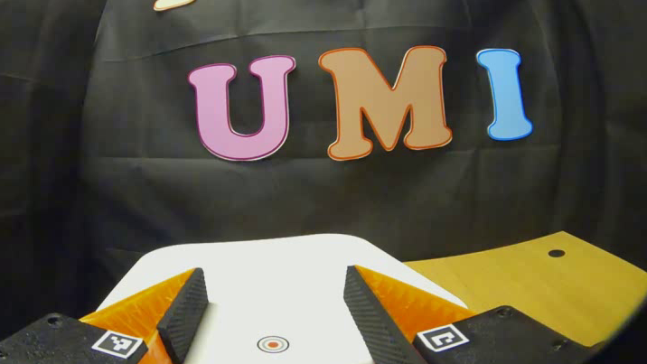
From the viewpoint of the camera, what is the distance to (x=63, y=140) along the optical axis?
0.553 metres

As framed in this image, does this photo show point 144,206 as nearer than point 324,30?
No

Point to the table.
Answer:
(534, 280)

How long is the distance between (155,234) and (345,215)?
1.856ft

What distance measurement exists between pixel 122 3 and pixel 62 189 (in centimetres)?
76.1

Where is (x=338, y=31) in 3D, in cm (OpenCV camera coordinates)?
(5.3, -42.6, 63.0)

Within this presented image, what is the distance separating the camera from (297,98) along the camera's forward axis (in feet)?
2.158

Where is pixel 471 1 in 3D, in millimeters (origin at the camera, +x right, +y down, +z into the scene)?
(464, -546, 587)

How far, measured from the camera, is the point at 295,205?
0.715 meters

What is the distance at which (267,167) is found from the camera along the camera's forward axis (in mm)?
700

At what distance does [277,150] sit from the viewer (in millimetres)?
686

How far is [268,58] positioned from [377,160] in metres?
0.392

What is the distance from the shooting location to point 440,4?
601 millimetres

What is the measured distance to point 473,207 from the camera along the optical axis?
0.703 m

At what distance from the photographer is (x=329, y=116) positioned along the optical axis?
66.1 cm

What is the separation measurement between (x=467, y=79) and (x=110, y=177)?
107.9 cm
